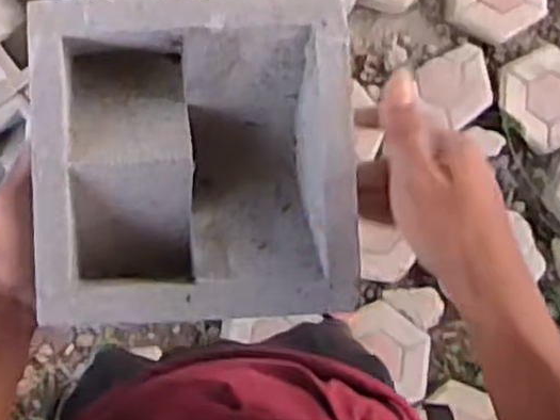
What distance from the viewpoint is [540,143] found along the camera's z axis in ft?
5.534

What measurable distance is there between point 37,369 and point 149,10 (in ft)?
3.906

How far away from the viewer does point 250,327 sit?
1545 mm

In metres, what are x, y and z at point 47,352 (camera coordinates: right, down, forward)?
(-0.456, 0.278, 1.520)

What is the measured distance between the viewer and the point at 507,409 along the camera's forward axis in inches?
18.57

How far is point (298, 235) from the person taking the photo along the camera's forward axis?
0.511m

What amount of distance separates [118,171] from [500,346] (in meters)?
0.242

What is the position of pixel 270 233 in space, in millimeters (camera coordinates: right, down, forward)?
(-7, 15, 512)

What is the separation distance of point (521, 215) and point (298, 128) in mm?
1232

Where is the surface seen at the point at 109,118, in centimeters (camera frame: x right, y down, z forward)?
(-11.0, -5.9, 49.8)

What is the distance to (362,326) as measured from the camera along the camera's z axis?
5.353ft

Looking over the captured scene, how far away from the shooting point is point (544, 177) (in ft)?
5.546

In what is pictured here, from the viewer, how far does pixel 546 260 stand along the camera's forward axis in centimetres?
165.4

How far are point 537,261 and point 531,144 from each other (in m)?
0.240

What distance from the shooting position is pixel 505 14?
5.521 feet

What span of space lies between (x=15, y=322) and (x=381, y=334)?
1.182m

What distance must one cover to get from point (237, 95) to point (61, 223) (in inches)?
5.51

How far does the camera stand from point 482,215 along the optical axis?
44.9 centimetres
